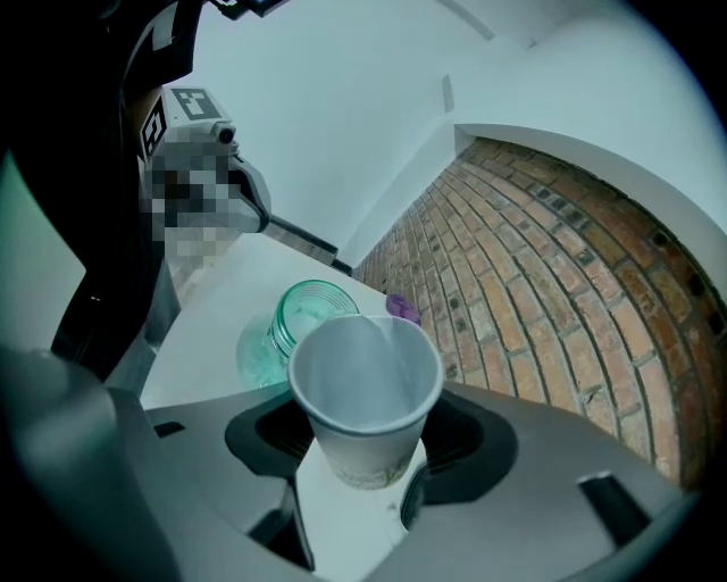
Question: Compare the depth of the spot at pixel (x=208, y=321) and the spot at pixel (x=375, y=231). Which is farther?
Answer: spot at pixel (x=375, y=231)

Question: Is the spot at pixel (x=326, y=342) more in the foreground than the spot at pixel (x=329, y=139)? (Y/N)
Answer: Y.

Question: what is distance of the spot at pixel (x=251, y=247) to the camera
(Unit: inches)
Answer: 14.8

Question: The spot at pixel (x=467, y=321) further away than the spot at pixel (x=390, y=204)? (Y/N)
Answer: N.

